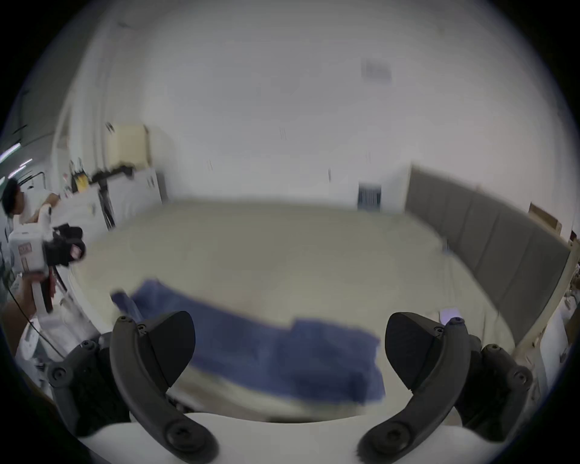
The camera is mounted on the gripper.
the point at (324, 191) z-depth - 1.22 meters
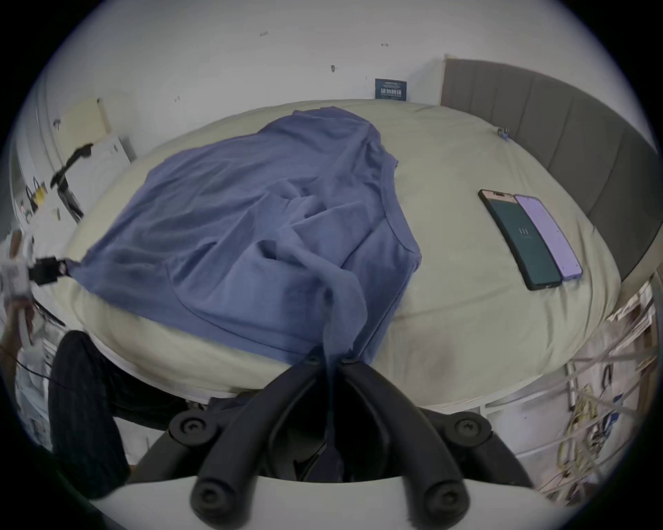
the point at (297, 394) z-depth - 0.06 meters
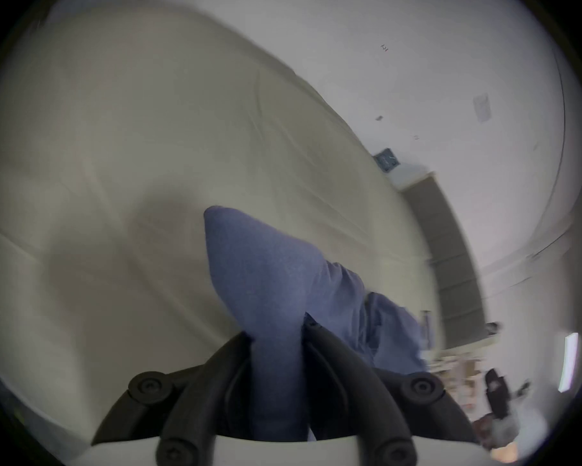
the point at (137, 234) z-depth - 0.10 meters
